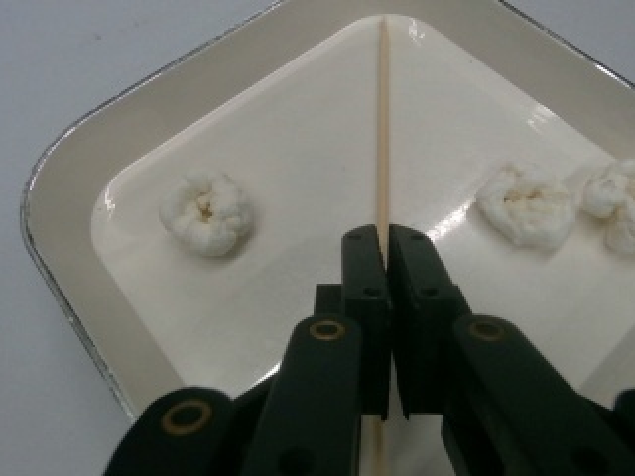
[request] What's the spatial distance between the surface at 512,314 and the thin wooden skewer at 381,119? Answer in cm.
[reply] 7.1 centimeters
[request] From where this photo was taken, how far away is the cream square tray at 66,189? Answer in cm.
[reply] 12.2 centimeters
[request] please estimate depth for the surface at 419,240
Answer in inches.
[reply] 3.5 inches
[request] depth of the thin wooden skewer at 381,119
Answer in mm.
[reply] 137 millimeters
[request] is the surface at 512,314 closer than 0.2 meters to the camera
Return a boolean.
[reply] true
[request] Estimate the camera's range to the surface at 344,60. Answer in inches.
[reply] 5.9 inches
